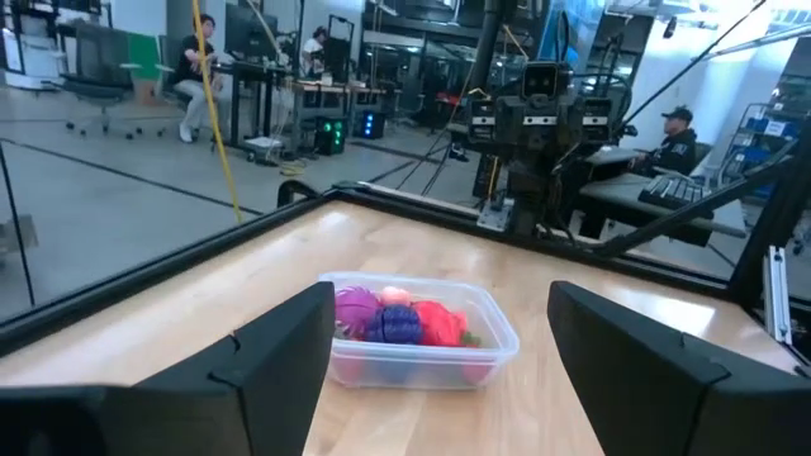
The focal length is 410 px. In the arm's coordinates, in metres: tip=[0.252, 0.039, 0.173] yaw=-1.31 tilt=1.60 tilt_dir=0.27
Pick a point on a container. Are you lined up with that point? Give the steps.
Container: pixel (373, 365)
Spot straight below the gripper: below the image
Offset right in the image ≈ -0.014 m
Offset up in the image ≈ 0.179 m
Image right, in the arm's axes = (cos(yaw), sin(yaw)) = (cos(-1.31), sin(-1.31)) = (0.258, -0.966)
Image up, in the arm's axes = (-sin(yaw), cos(yaw)) = (0.966, 0.258)
Move = offset right × image right + offset up × image up = -0.014 × (0.258, -0.966) + 0.179 × (0.966, 0.258) = (0.169, 0.060) m
Goal = tip + move = (0.252, 0.039) + (0.169, 0.060) = (0.421, 0.099) m
Length of the move = √(0.169² + 0.060²) = 0.179 m
Lined up (within 0.02 m)? 0.179 ≥ 0.02, so no
